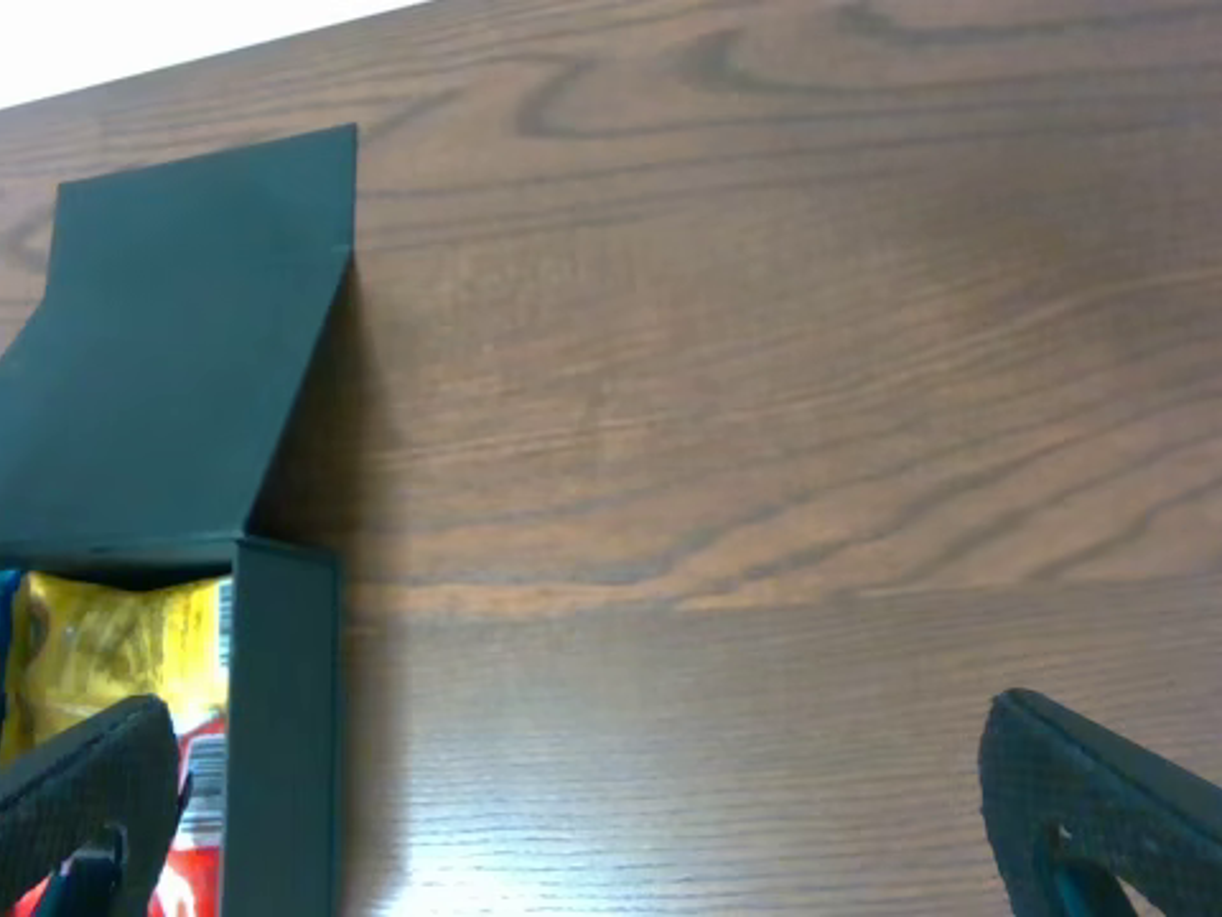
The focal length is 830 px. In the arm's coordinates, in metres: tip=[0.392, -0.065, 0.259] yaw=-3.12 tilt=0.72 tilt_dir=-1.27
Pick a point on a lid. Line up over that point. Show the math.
Lid: at (103, 454)
Spot straight below the gripper: (721, 698)
Offset right in the image ≈ -0.270 m
Offset up in the image ≈ 0.105 m
Image right, in the arm's axes = (cos(yaw), sin(yaw)) = (cos(-3.12), sin(-3.12)) = (-1.000, -0.022)
Image up, in the arm's axes = (-sin(yaw), cos(yaw)) = (0.022, -1.000)
Move = offset right * image right + offset up * image up = -0.270 * (-1.000, -0.022) + 0.105 * (0.022, -1.000) = (0.272, -0.099) m
Goal = tip + move = (0.392, -0.065) + (0.272, -0.099) = (0.664, -0.164) m
Length of the move = sqrt(0.272^2 + (-0.099)^2) = 0.289 m
Lined up before moving (within 0.02 m)? 0.289 >= 0.02, so no
